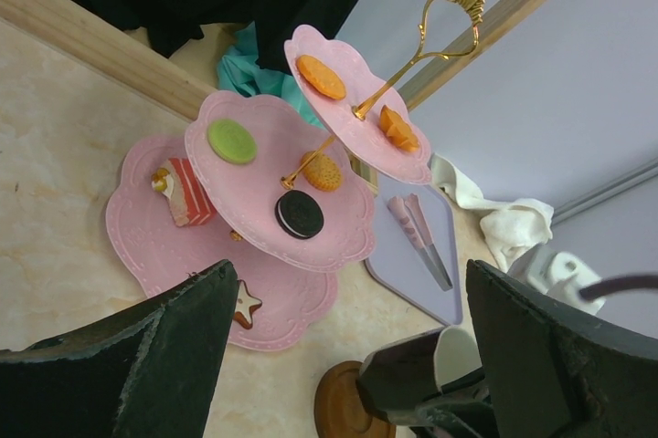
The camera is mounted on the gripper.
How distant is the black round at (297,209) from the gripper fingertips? 20.4 cm
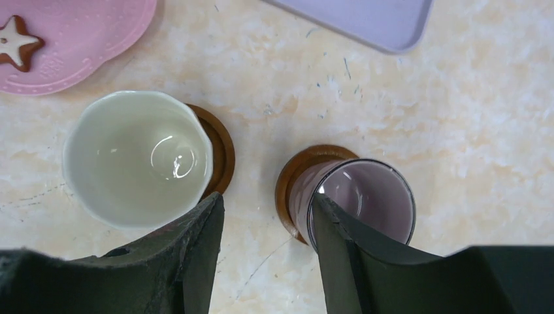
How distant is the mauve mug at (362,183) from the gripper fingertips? 15.8 cm
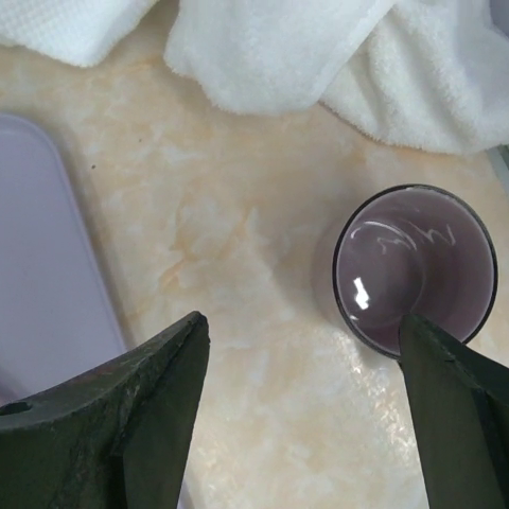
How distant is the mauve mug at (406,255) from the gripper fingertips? 17.4 cm
